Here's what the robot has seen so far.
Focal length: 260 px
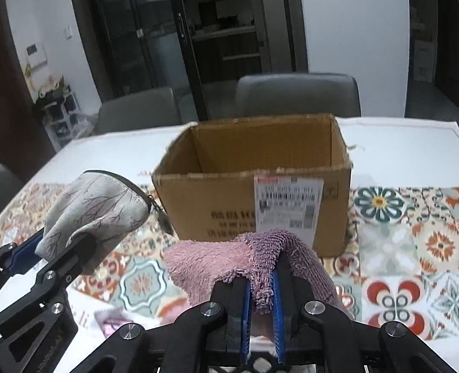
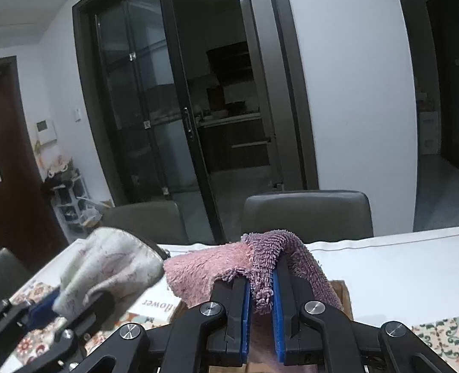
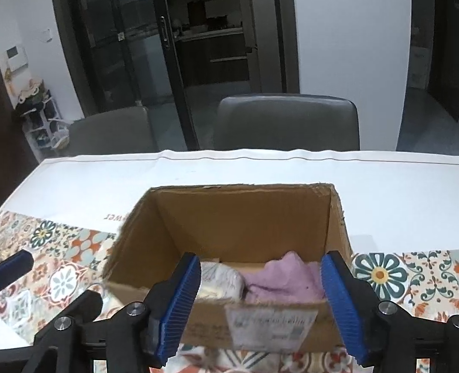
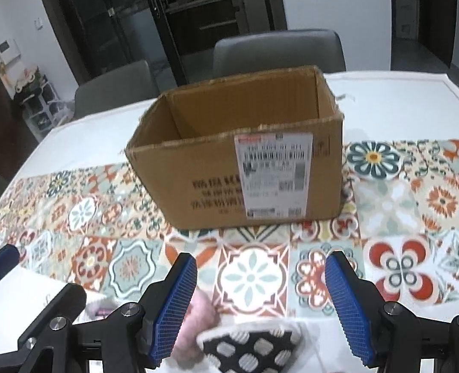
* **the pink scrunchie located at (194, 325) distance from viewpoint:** 23.0 cm
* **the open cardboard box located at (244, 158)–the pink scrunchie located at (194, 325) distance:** 17.1 cm
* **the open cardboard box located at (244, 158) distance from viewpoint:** 25.7 cm
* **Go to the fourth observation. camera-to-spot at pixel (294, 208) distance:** 30.5 cm
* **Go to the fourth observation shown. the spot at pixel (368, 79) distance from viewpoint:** 54.1 cm
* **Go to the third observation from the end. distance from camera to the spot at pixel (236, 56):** 318.1 cm
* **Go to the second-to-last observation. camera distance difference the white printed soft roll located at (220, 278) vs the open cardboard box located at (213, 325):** 12.0 cm
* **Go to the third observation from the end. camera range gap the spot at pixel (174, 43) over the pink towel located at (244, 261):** 132.9 cm
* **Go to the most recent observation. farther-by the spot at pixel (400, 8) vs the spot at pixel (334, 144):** 193.1 cm
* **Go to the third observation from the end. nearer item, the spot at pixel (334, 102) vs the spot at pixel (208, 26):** the spot at pixel (334, 102)
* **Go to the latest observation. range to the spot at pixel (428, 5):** 184.1 cm
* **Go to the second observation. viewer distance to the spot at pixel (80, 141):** 185.9 cm
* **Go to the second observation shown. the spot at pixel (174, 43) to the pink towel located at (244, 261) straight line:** 164.7 cm
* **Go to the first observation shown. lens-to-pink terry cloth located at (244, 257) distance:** 11.1 cm
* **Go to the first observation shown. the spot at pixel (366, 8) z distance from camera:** 98.1 cm
